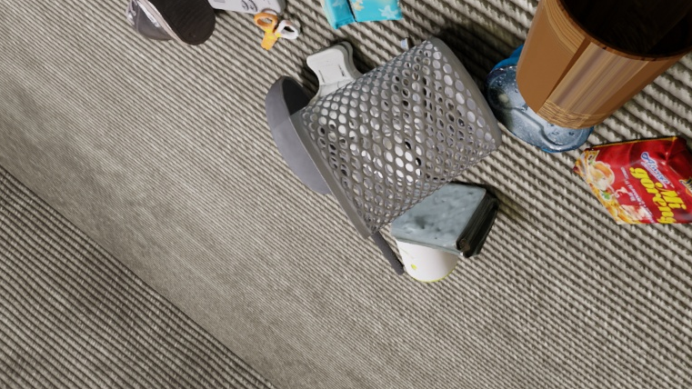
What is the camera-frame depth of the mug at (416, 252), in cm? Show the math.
Edges: (392, 222), (447, 276)
Physical size across the line of sight ~ 11.2 cm
Size in the image = sqrt((447 - 392)**2 + (276 - 222)**2) = 77 px
Focal length ~ 830 px
Distance from the camera = focal length * physical size / size in the image = 830 * 11.2 / 77 = 120.7 cm
